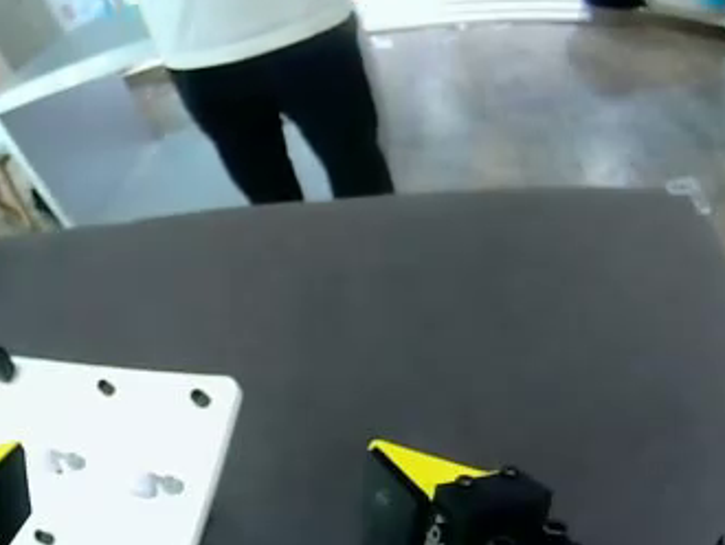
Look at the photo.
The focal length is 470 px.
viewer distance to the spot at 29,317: 363 mm
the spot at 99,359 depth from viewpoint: 321 mm
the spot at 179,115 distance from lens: 2225 mm
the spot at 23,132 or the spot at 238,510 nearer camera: the spot at 238,510
